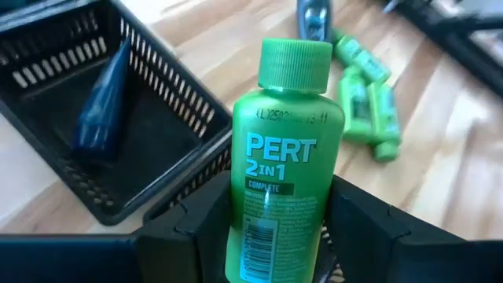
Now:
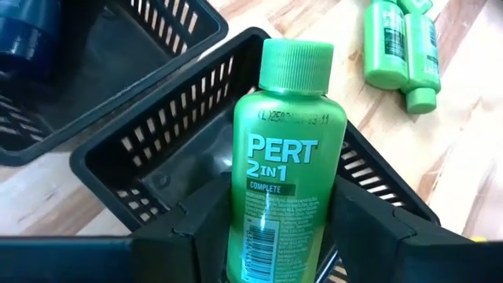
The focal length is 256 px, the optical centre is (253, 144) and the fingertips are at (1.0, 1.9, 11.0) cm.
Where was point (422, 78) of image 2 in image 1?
[386, 134]
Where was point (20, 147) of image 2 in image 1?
[114, 212]
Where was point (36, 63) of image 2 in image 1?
[107, 152]
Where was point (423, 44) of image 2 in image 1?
[384, 107]
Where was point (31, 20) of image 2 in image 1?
[104, 123]
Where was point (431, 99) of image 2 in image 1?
[395, 150]
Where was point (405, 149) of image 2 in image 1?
[377, 192]
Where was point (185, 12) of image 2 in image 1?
[206, 108]
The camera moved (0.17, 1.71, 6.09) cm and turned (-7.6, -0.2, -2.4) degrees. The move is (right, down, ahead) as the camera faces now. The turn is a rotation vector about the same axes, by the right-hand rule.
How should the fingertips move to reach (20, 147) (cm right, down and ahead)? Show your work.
Same point in image 1: (114, 212)
Lens distortion: small
With the camera's turn undone = (114, 212) rotated by (7.6, 0.2, 2.4) degrees = (117, 171)
Parallax in x = 117 - 20 = 97 px
Pixels from centre = 117 - 253 = -136 px
Depth = (focal length * move right - pixels from centre * move ahead) / parallax = (256 * 0.17 - (-136) * 6.09) / 97 = (43.52 - (-828.24)) / 97 = 871.76 / 97 = 9.0 cm
Right of the camera = (x - centre x) * depth / focal length = (20 - 253) * 9.0 / 256 = -8.2 cm
Down from the camera = (y - centre y) * depth / focal length = (147 - 144) * 9.0 / 256 = 0.1 cm
From the fingertips = (right, down, depth) - fingertips = (-8.2, 0.1, 9.0) - (1.0, 1.9, 11.0) = (-9.2, -1.8, -2.0) cm
Is that point where the fingertips would close? no
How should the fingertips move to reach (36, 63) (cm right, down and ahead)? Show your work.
Same point in image 1: (107, 152)
Lens distortion: small
With the camera's turn undone = (107, 152) rotated by (7.6, 0.2, 2.4) degrees = (108, 112)
Parallax in x = 108 - 36 = 72 px
Pixels from centre = 108 - 253 = -145 px
Depth = (focal length * move right - pixels from centre * move ahead) / parallax = (256 * 0.17 - (-145) * 6.09) / 72 = (43.52 - (-883.05)) / 72 = 926.57 / 72 = 12.9 cm
Right of the camera ≈ -11.1 cm
Down from the camera ≈ -4.1 cm
From the fingertips = (right, down, depth) - fingertips = (-11.1, -4.1, 12.9) - (1.0, 1.9, 11.0) = (-12.1, -6.0, 1.9) cm
Is that point where the fingertips would close? no
